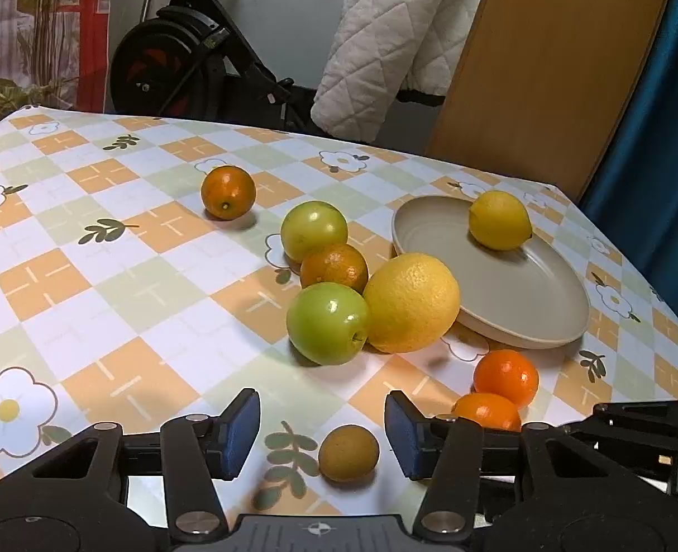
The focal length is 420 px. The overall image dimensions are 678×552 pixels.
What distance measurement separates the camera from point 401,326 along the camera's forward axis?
0.235m

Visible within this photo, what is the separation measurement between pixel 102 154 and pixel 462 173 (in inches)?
18.07

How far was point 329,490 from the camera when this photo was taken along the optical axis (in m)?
0.179

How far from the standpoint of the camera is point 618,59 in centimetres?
53.4

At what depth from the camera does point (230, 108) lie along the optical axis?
117.6 centimetres

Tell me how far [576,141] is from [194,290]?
703 mm

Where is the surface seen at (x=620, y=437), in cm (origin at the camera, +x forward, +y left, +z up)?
(14.3, -12.5, -6.8)

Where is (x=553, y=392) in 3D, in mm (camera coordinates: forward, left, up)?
(269, -158, -82)

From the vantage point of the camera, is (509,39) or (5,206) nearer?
(5,206)

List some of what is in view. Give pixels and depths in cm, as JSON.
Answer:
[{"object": "white quilt", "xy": [397, 34], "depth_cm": 74.3}, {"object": "checked flower cloth", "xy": [51, 281], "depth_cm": 22.7}, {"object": "exercise bike", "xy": [196, 51], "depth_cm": 103.2}, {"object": "beige plate", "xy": [526, 297], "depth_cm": 34.5}, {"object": "large lemon", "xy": [411, 301], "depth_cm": 23.3}]

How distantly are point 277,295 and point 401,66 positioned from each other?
2.321ft

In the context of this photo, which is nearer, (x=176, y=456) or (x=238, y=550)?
(x=238, y=550)

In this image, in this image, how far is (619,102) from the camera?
22.69 inches

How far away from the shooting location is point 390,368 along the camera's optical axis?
0.251 metres

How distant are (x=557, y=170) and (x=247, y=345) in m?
0.689

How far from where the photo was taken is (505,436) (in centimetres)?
9.7

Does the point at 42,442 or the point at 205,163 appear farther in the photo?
the point at 205,163

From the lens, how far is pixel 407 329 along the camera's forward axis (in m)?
0.235
